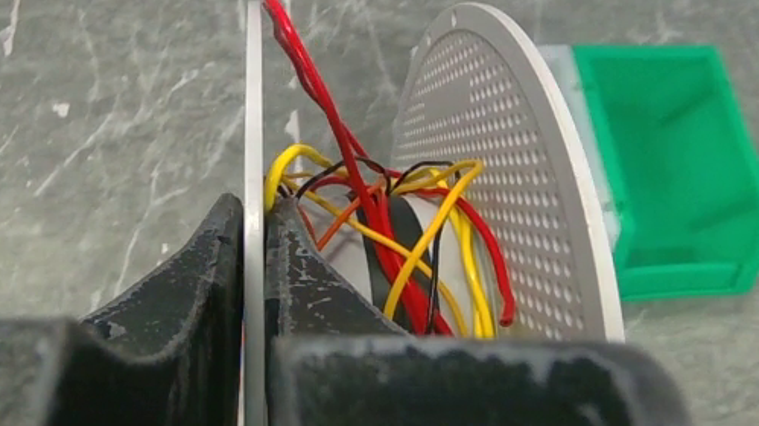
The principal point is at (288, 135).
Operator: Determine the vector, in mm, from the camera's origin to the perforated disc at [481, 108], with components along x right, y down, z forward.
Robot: (51, -7, 174)
